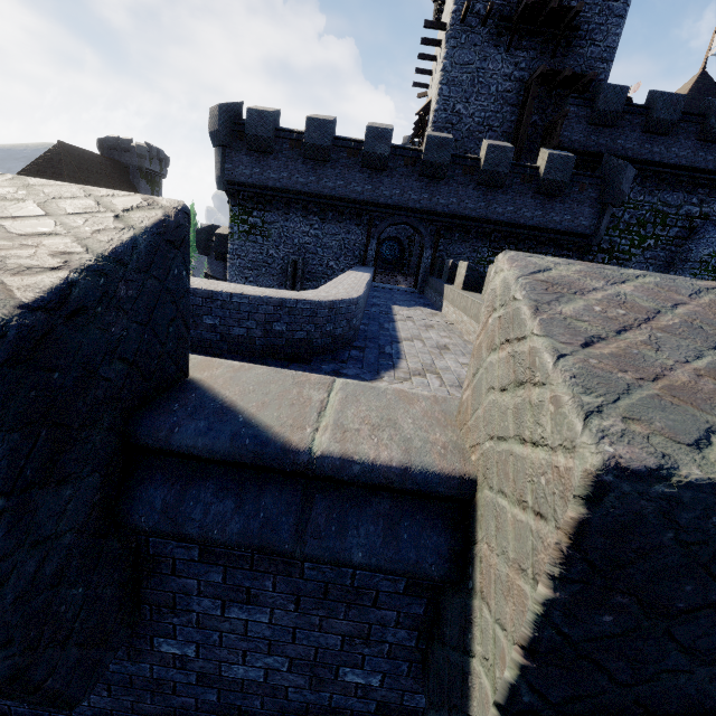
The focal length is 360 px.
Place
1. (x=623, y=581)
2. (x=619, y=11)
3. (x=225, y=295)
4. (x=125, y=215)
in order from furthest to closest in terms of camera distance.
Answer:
(x=619, y=11) > (x=225, y=295) > (x=125, y=215) > (x=623, y=581)

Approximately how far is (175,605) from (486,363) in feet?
7.10

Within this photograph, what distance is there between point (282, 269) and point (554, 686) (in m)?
21.3

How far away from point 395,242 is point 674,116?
906 inches

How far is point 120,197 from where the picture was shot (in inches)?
72.0

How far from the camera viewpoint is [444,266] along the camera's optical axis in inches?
657

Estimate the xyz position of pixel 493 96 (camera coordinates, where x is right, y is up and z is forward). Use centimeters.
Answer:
(822, 1579, 2164)

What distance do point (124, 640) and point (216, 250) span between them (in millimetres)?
25108

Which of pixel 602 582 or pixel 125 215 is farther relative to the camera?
pixel 125 215

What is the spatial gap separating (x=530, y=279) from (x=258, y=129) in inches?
808

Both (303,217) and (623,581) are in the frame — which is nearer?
(623,581)

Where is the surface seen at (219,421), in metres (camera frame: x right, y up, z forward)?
(-0.67, -0.31, 1.73)

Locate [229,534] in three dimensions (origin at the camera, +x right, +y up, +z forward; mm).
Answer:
(-586, -806, 1638)

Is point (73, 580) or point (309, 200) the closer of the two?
point (73, 580)

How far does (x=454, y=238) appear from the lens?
64.8ft

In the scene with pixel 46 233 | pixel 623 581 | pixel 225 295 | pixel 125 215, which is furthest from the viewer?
pixel 225 295

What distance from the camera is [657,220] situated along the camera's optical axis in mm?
21406

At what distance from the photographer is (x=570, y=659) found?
40.9 inches

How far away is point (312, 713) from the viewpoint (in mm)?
2215

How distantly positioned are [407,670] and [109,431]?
208cm

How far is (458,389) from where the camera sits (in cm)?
581

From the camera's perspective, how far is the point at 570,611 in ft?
3.25

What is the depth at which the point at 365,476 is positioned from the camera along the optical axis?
63.9 inches
